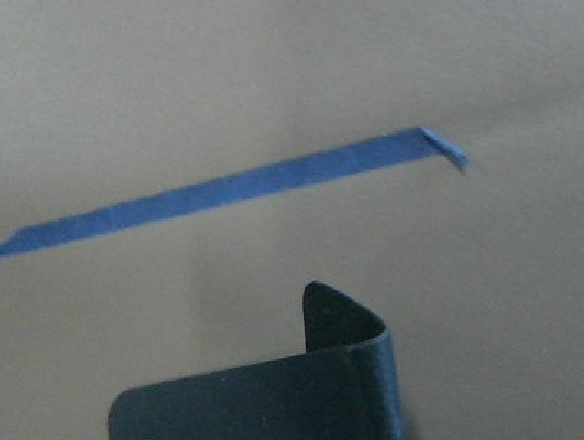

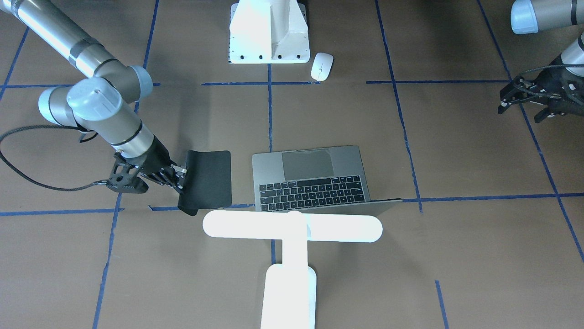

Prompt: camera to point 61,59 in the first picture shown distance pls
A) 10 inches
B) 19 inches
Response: A)

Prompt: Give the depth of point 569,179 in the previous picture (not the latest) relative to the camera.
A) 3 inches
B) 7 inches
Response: B)

